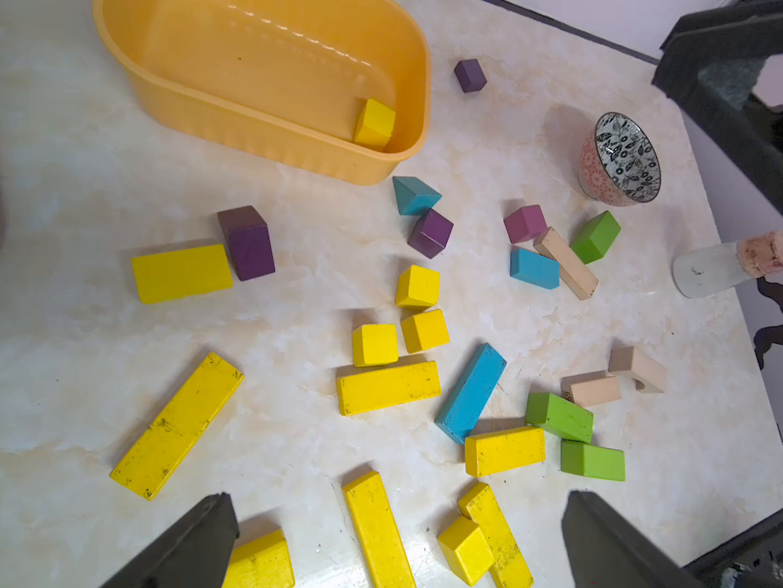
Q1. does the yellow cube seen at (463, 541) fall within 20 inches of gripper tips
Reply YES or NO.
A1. YES

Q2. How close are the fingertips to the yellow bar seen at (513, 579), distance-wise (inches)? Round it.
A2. 12 inches

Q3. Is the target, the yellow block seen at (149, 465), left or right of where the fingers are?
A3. Left

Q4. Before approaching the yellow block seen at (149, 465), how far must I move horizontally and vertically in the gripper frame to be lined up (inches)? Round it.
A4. 6 inches to the left, 4 inches down

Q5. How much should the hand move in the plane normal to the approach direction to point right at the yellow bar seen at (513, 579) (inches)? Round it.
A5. 4 inches to the right, 10 inches down

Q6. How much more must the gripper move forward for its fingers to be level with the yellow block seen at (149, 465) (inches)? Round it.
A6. 4 inches

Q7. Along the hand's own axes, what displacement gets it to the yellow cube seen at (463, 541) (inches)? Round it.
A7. 2 inches to the right, 8 inches down, 5 inches forward

